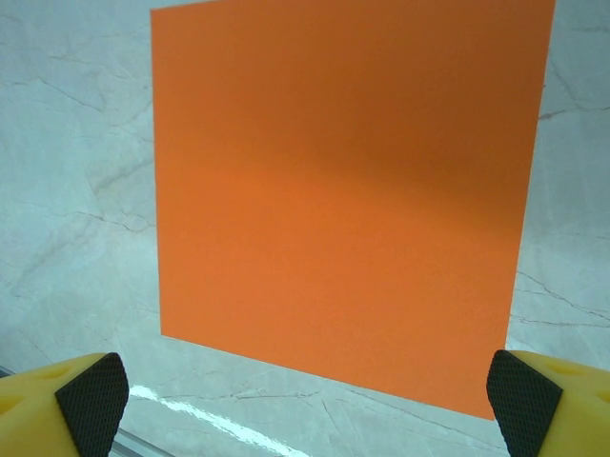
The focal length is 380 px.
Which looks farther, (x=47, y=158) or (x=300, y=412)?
(x=47, y=158)

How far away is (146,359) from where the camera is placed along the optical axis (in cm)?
24.7

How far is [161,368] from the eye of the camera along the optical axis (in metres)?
0.24

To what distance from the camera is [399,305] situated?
17.5cm

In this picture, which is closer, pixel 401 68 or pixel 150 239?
pixel 401 68

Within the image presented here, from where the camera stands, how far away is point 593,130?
0.450ft

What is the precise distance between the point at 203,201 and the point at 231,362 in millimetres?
95

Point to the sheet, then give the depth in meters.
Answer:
(344, 190), 0.177 meters

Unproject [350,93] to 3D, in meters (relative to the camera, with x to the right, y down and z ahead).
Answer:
(0.022, -0.062, 0.169)

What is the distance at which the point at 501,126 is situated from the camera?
0.15m

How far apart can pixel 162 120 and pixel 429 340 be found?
182 millimetres

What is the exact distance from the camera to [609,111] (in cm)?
13.4

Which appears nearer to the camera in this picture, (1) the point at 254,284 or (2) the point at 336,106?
(2) the point at 336,106

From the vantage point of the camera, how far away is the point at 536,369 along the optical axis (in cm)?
7.5

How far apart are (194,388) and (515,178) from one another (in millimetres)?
212

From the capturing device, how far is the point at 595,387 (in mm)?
68

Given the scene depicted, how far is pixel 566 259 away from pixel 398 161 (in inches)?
3.03

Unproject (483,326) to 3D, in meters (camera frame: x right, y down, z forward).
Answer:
(0.080, 0.042, 0.162)
